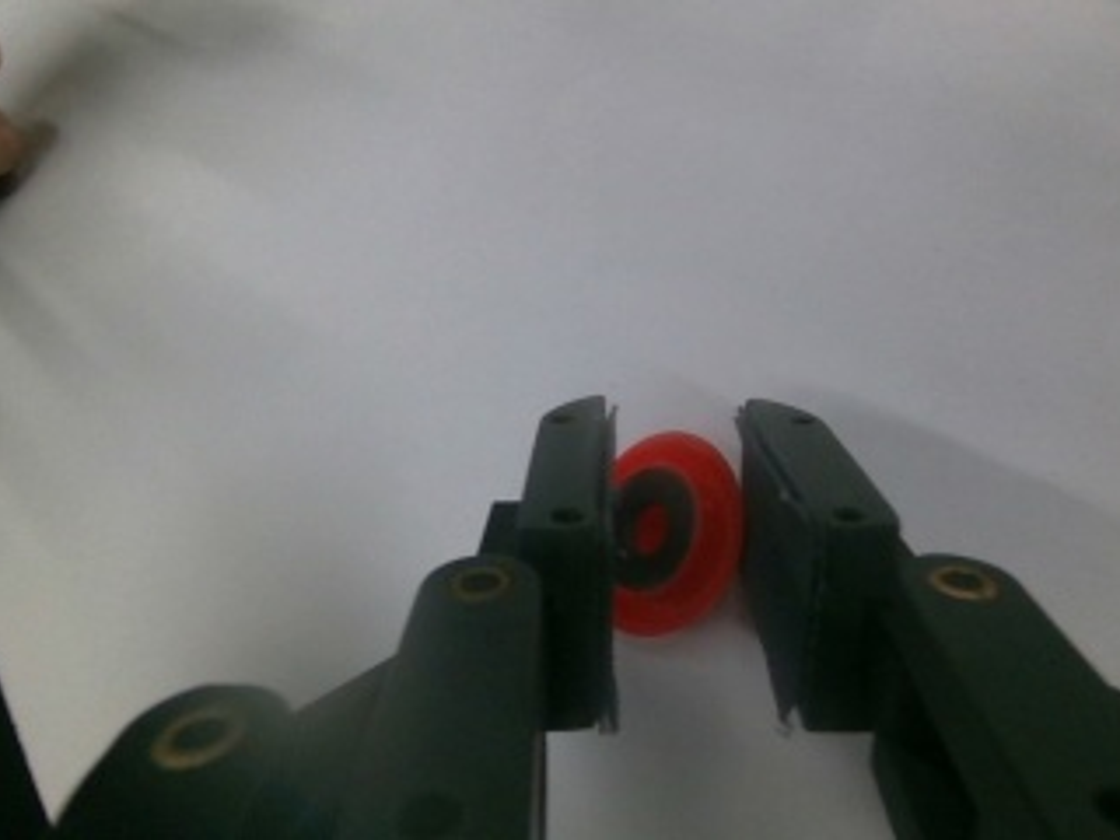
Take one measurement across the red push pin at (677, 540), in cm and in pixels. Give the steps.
Physical size: about 2.5 cm
Edges: (677, 432), (677, 628)
Size in pixels = 628 - 432 = 196 px
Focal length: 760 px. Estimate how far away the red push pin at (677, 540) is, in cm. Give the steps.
Distance = focal length * physical size / size in pixels = 760 * 2.5 / 196 = 9.7 cm
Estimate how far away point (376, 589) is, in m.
0.133
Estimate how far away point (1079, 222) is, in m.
0.118
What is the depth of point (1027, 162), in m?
0.124
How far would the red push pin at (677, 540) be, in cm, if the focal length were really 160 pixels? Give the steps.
Distance = focal length * physical size / size in pixels = 160 * 2.5 / 196 = 2.0 cm
